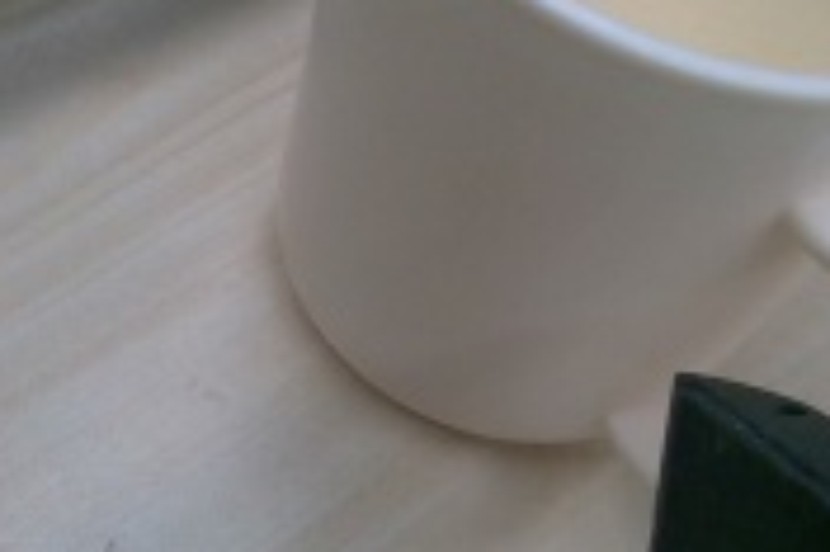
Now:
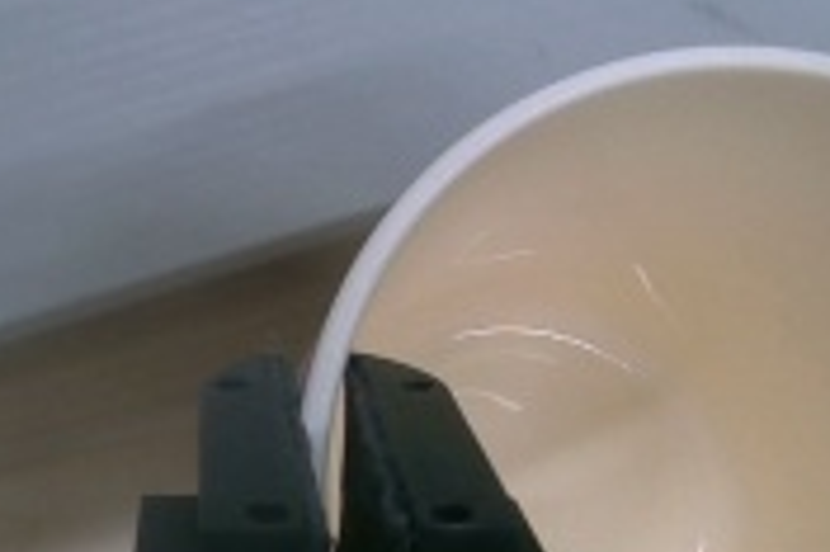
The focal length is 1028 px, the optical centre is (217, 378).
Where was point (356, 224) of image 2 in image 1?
out of view
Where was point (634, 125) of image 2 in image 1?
out of view
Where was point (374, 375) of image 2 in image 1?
on the gripper
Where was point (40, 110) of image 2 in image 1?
out of view
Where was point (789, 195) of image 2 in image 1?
out of view
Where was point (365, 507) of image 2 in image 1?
on the gripper
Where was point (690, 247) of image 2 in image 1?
out of view
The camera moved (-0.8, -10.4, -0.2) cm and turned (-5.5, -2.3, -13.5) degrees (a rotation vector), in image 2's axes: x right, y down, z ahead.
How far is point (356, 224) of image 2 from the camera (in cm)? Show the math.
In image 1: out of view, so can't triangulate
Depth by eye ≈ 21.3 cm
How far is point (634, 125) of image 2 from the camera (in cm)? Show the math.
In image 1: out of view, so can't triangulate
Depth by eye ≈ 13.9 cm
